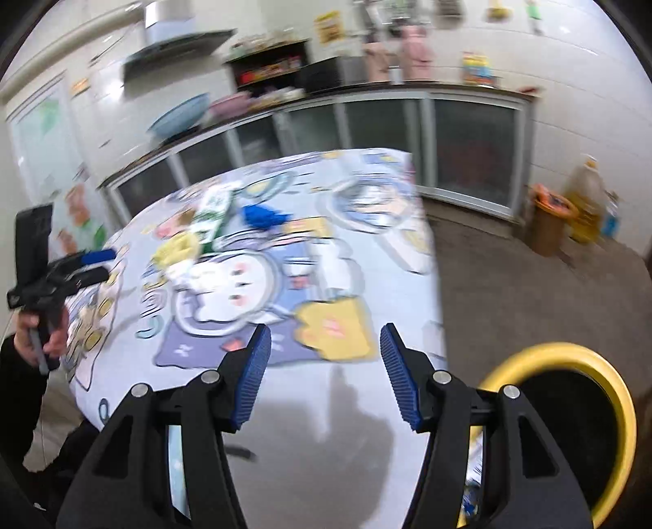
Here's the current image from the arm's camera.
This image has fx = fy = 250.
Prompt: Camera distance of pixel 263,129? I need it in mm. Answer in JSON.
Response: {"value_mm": 1719}

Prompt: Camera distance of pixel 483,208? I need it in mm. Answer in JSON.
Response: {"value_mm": 1056}

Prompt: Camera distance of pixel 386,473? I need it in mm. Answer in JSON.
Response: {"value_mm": 130}

